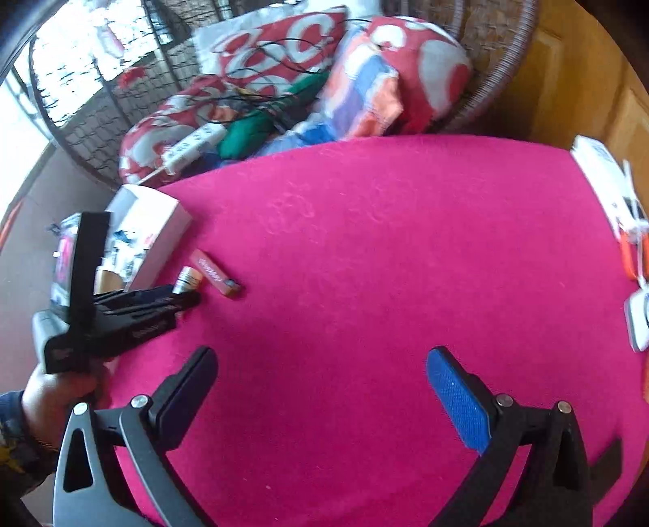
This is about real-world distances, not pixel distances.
(1) I'd like to know the distance between the spot at pixel 491,361 and the spot at pixel 505,384. Roughly is fine.
Solution: 0.02 meters
(2) I'd like to know the distance between the spot at pixel 172,420 and the spot at pixel 327,484. Roughly is fine.
Solution: 0.15 meters
(3) I'd like to know the distance between the spot at pixel 471,401 and the spot at pixel 222,201. Roughly is fine.
Solution: 0.32 meters
(4) How far from the camera would you say the spot at pixel 499,382 is? Roughly is fine.
Solution: 0.14 meters
(5) Is the spot at pixel 491,361 farther from the camera than the spot at pixel 471,401, or is it the other way around?
Solution: the spot at pixel 491,361
(6) Would the spot at pixel 222,201 be more than 0.6 meters from the camera in this shot?
Solution: nope
(7) The spot at pixel 172,420 or the spot at pixel 505,384: which one is nearer the camera?
Solution: the spot at pixel 172,420
